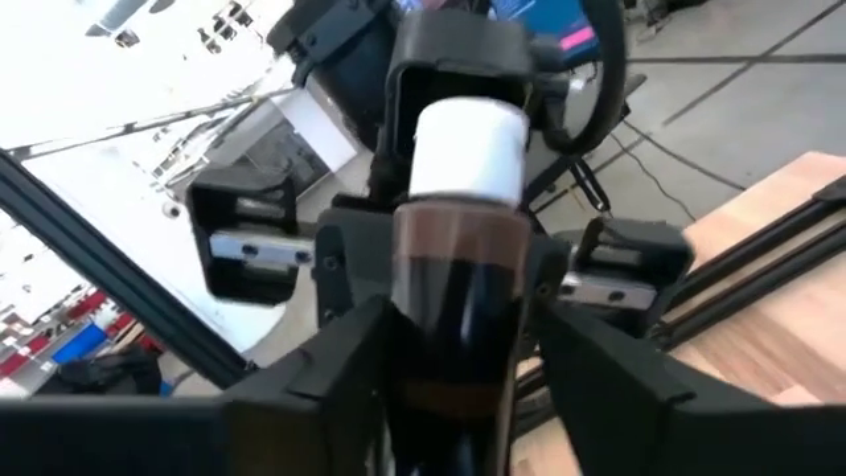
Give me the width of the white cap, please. I'd say 2.5 centimeters.
